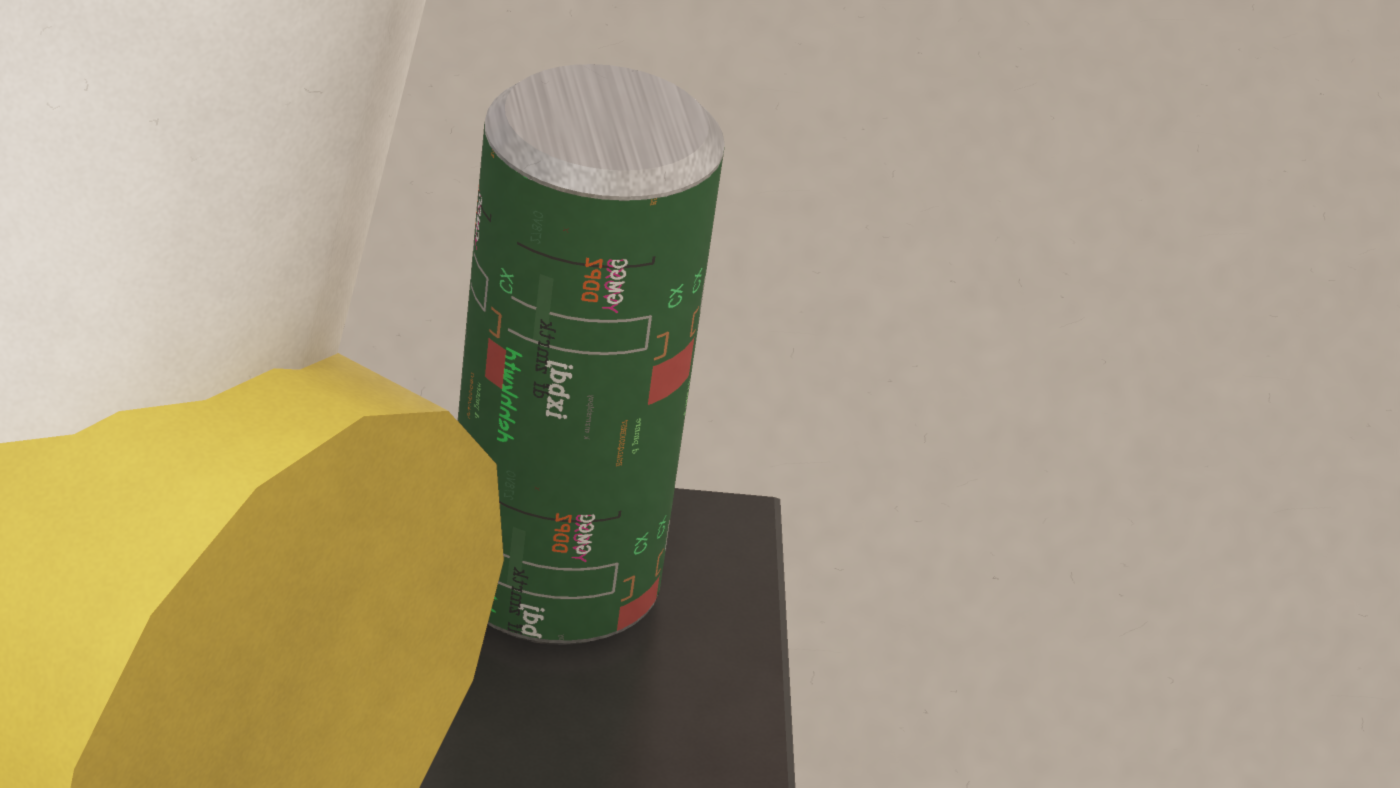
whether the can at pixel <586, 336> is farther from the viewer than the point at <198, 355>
yes
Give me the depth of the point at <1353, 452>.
roughly 85.6 inches
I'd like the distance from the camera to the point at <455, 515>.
roughly 17.5 inches
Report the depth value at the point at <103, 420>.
roughly 15.8 inches
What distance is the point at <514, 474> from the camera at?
roughly 26.3 inches
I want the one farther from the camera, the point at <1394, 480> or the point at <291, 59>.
the point at <1394, 480>
